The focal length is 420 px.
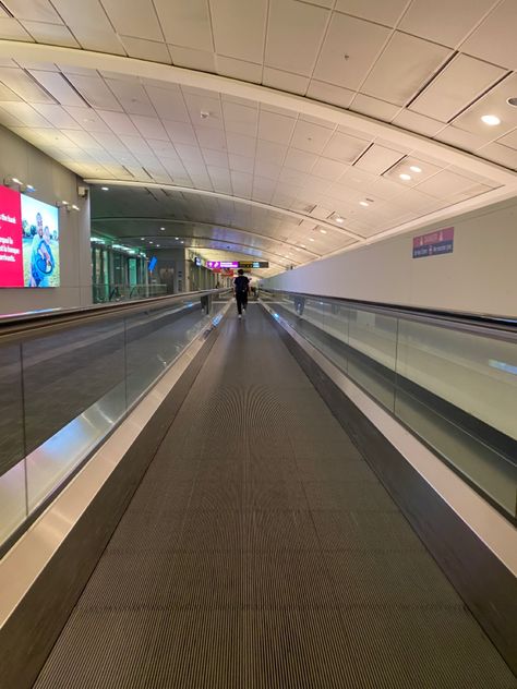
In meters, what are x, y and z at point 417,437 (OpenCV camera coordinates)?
(0.96, 0.57, 2.53)

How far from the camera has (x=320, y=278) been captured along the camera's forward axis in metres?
14.6

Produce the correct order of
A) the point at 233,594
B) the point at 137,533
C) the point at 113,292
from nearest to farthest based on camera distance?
1. the point at 233,594
2. the point at 137,533
3. the point at 113,292

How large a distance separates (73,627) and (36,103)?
39.7ft

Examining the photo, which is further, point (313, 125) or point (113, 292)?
point (113, 292)

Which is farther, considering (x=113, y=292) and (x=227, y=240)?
(x=227, y=240)

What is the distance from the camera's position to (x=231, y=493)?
255 centimetres

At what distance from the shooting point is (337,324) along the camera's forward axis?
5.97 m

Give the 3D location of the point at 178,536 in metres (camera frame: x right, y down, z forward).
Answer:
(-0.41, 0.98, 2.11)

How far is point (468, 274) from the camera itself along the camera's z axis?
193 inches

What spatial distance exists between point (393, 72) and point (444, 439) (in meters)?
7.89

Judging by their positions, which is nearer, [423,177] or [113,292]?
[423,177]

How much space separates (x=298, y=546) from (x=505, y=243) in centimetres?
369

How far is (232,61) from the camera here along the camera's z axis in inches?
321

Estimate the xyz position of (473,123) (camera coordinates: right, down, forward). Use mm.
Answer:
(4653, -4771, 9008)

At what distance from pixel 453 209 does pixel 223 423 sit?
15021 mm

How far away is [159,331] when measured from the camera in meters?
4.77

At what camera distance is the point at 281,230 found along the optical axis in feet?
95.2

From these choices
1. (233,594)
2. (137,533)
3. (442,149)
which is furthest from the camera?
(442,149)

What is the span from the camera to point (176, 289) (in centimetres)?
3831

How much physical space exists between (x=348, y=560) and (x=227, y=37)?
8.48m

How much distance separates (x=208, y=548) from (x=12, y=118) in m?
12.9

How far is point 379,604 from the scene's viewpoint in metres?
1.69
